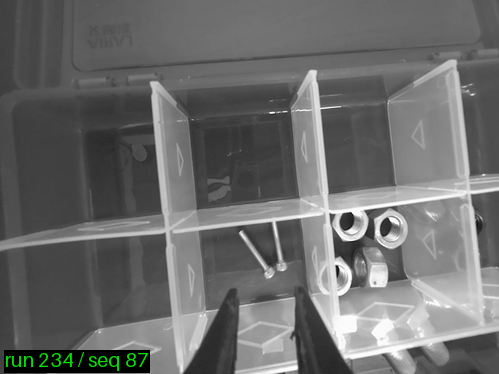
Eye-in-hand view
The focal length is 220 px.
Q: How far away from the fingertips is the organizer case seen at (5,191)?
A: The distance from the fingertips to the organizer case seen at (5,191) is 12.9 cm.
